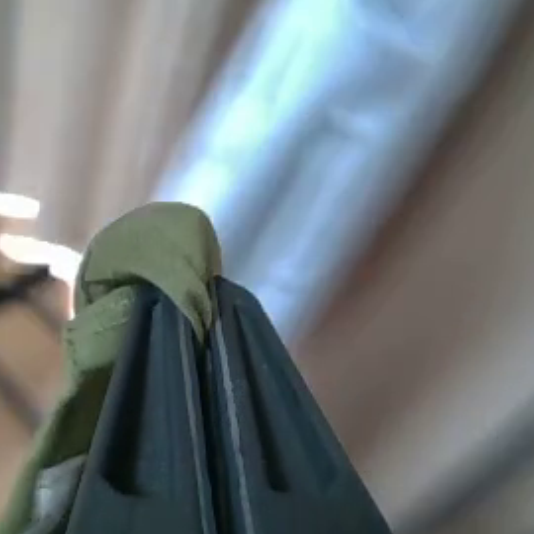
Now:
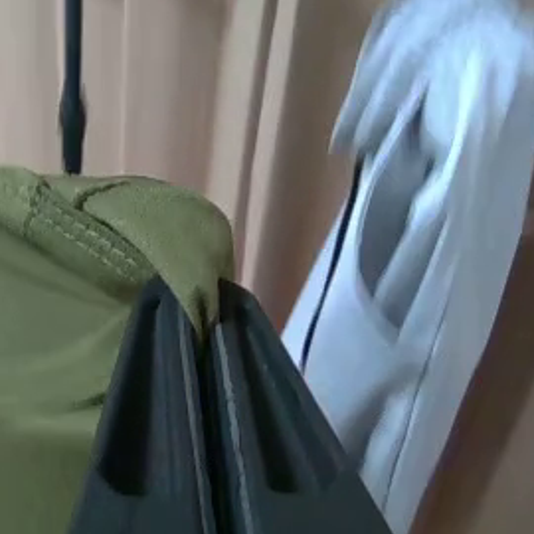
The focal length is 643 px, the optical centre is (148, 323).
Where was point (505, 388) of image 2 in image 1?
[455, 160]
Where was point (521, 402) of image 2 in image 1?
[467, 176]
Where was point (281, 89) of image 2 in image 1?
out of view
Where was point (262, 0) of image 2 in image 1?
out of view
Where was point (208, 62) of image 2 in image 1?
out of view
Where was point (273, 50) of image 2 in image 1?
out of view
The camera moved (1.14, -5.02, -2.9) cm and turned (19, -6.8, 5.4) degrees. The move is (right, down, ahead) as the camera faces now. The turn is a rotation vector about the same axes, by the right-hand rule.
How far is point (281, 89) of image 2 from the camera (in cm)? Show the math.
In image 1: out of view, so can't triangulate
Depth by eye ~ 68.2 cm
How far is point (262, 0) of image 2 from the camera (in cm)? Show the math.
In image 1: out of view, so can't triangulate
Depth by eye ~ 63.3 cm
